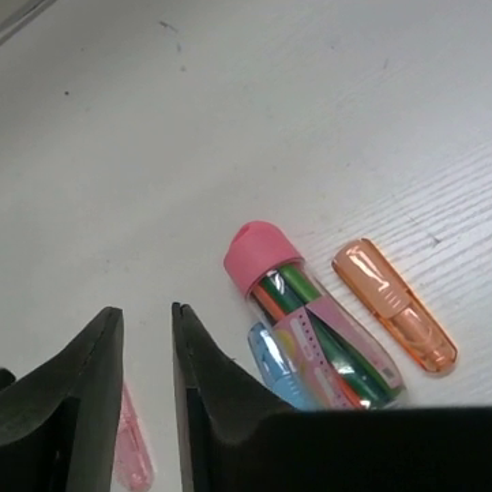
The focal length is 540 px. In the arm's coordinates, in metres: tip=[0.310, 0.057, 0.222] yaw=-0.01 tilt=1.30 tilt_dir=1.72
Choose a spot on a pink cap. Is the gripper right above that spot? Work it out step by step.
Pink cap: at (259, 250)
Spot straight below the gripper: (324, 391)
Offset right in the image: about -0.019 m
Offset up in the image: about 0.077 m
Image right, in the arm's axes = (cos(yaw), sin(yaw)) = (cos(-0.01), sin(-0.01)) = (1.000, -0.010)
Image up, in the arm's axes = (-sin(yaw), cos(yaw)) = (0.010, 1.000)
Move = offset right * image right + offset up * image up = -0.019 * (1.000, -0.010) + 0.077 * (0.010, 1.000) = (-0.018, 0.077) m
Goal = tip + move = (0.310, 0.057) + (-0.018, 0.077) = (0.292, 0.134) m
Length of the move = sqrt((-0.018)^2 + 0.077^2) = 0.079 m
Lined up (within 0.02 m)? 0.079 >= 0.02, so no
